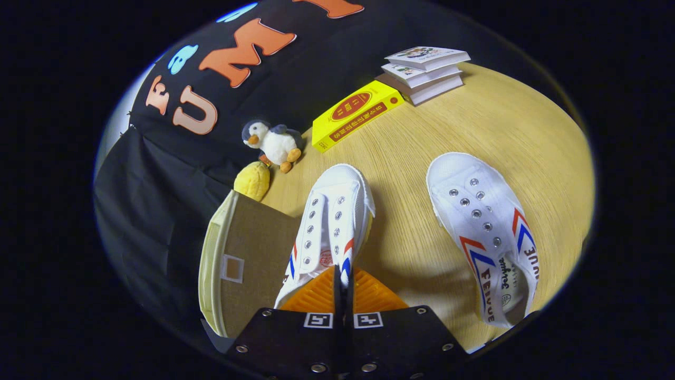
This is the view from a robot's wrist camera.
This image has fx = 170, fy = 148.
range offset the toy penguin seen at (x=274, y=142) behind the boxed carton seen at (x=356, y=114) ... 111 mm.
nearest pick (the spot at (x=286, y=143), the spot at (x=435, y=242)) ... The spot at (x=435, y=242).
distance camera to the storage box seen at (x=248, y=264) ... 190 mm.
